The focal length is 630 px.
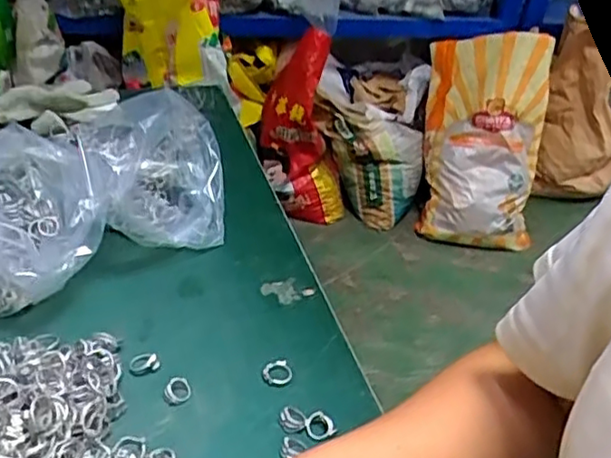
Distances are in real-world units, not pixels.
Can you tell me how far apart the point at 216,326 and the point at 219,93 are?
48.7 cm

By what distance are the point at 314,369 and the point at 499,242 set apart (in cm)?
157.9

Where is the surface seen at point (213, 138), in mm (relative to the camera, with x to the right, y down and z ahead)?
(-90, -88, 617)

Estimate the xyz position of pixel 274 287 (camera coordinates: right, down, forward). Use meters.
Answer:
(-0.027, 0.051, 0.553)

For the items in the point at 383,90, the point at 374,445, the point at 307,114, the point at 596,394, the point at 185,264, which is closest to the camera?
the point at 596,394

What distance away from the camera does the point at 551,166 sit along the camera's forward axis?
7.056 feet

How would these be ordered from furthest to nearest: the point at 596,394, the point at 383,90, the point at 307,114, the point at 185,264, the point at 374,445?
the point at 383,90
the point at 307,114
the point at 185,264
the point at 374,445
the point at 596,394

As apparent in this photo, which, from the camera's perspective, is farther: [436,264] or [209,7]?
[436,264]

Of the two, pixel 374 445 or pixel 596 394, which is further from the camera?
pixel 374 445

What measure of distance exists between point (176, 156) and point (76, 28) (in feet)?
4.12

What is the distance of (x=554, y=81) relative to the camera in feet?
6.61

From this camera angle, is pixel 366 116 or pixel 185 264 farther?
pixel 366 116

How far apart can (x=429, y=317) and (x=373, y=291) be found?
16.3 cm

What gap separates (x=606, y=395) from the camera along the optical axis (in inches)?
9.76

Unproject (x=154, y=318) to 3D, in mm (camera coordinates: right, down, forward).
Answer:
(-122, 72, 510)

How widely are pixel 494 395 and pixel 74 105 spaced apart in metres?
0.60

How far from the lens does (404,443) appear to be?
1.130 feet

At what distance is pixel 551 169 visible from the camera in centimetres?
215.5

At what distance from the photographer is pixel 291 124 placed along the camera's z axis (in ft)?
5.83

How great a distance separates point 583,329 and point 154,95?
41.4 centimetres

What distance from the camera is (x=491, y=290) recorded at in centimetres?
186.1

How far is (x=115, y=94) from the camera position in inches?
34.84

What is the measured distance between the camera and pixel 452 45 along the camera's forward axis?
6.340ft
